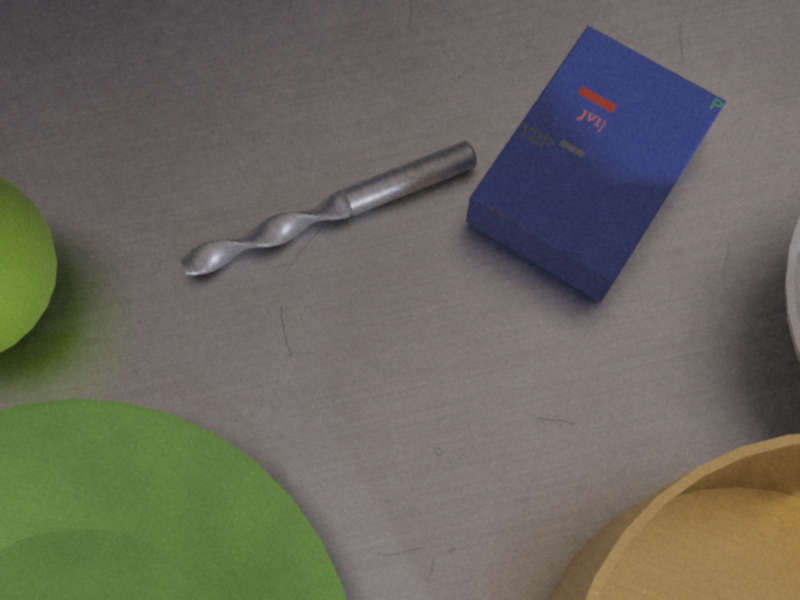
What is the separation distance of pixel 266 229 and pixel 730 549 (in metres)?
0.220

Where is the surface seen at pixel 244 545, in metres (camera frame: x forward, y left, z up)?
(0.358, 0.057, -0.090)

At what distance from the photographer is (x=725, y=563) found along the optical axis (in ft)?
1.194

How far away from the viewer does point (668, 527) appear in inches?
14.48

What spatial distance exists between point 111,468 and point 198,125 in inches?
6.00

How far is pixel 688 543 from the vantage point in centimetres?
36.6

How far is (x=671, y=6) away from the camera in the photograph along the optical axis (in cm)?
44.2

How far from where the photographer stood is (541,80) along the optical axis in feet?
1.412

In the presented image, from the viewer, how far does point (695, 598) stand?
36.0 centimetres

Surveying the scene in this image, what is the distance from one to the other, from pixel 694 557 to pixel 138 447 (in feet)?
0.697

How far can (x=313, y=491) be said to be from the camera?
1.234ft

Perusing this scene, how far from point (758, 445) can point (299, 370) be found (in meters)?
0.180

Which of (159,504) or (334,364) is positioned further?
(334,364)

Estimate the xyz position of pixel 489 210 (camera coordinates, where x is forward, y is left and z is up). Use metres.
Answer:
(0.385, -0.035, 0.035)

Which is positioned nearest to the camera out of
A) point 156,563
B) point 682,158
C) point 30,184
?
point 156,563

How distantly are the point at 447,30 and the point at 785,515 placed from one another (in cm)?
24.8

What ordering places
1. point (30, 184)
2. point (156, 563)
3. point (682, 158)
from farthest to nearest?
1. point (30, 184)
2. point (682, 158)
3. point (156, 563)

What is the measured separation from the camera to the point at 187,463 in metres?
0.363

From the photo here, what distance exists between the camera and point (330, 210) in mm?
401

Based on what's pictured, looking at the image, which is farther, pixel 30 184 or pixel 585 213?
pixel 30 184

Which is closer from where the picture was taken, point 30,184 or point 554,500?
point 554,500

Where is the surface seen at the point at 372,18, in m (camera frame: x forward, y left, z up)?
(0.440, 0.012, 0.127)

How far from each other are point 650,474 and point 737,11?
21.6 cm
